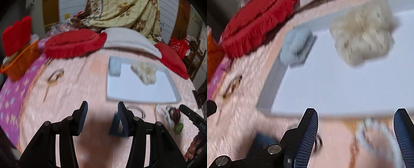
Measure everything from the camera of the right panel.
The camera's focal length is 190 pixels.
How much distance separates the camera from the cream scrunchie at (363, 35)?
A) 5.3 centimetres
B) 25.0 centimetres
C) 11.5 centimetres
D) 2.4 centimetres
B)
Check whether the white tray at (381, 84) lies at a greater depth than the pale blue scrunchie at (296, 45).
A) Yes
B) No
B)
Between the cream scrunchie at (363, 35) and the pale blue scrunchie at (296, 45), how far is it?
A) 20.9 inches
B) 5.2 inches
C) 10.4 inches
B)
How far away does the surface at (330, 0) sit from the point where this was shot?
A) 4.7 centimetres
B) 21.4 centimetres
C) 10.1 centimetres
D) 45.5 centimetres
D)
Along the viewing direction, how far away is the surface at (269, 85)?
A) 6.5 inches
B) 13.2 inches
B)
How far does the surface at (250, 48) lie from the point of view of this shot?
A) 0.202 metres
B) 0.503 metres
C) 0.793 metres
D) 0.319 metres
B)
